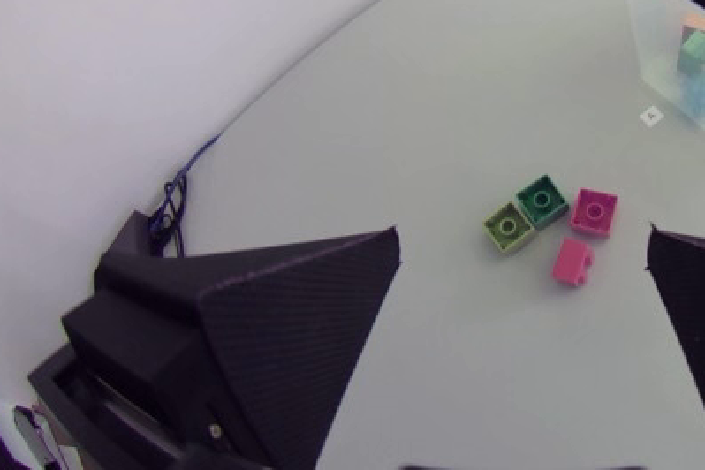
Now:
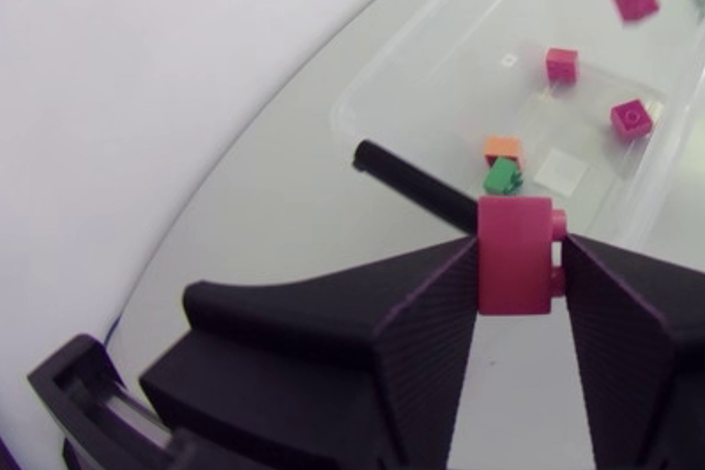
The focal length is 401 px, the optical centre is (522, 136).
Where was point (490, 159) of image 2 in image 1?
[687, 30]
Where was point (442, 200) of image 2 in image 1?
out of view
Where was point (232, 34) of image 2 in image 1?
out of view
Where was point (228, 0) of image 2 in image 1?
out of view
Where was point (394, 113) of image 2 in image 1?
out of view
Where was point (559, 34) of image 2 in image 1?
out of view
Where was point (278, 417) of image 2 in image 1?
on the gripper
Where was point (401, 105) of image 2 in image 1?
out of view
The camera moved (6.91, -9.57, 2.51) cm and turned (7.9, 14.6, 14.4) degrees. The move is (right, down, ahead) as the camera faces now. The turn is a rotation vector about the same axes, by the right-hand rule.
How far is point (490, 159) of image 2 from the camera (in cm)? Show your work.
Same point in image 1: (687, 30)
Lens distortion: too large to triangulate
Depth ≈ 36.7 cm
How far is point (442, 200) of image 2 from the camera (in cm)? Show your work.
Same point in image 1: out of view, so can't triangulate
Depth ≈ 18.3 cm
